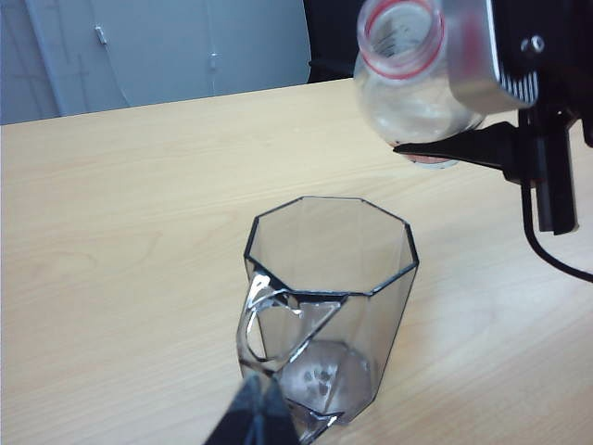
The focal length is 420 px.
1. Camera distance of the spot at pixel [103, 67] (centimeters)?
165.5 cm
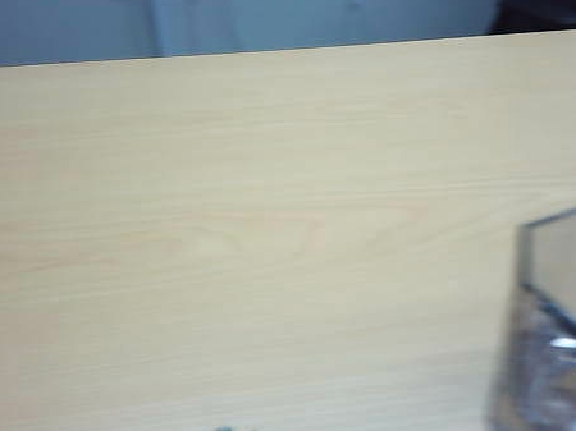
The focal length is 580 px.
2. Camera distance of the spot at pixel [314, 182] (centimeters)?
43.4 cm
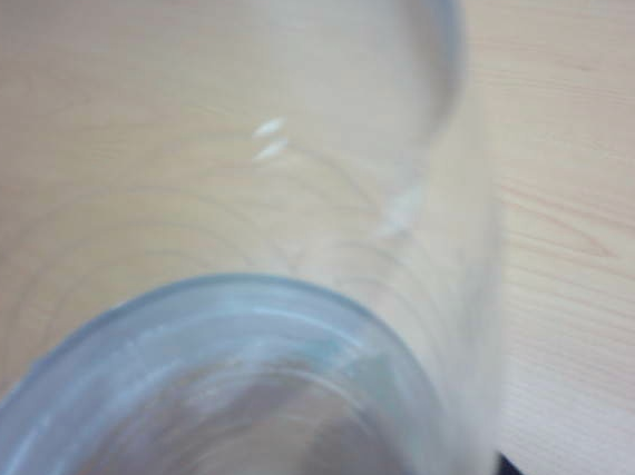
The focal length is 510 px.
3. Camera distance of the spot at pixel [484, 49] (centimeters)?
40.4 cm
